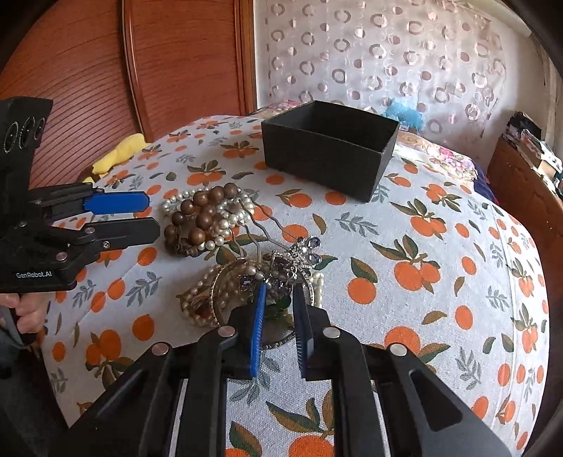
Depth comparison of the shiny metal hair comb seen at (303, 255) and the surface at (362, 350): the farther is the shiny metal hair comb seen at (303, 255).
The estimated depth of the surface at (391, 127) from the camera is 227 mm.
The direct distance between the surface at (261, 59) and the shiny metal hair comb seen at (303, 255) works out to 2420 mm.
From where the picture was taken, the surface at (197, 338) is about 121 mm away.
Of the surface at (261, 59) and the surface at (403, 259), the lower depth value goes to the surface at (403, 259).
The distance from the camera to the surface at (175, 313) is 133 mm.
The surface at (98, 296) sits 137 mm from the camera.
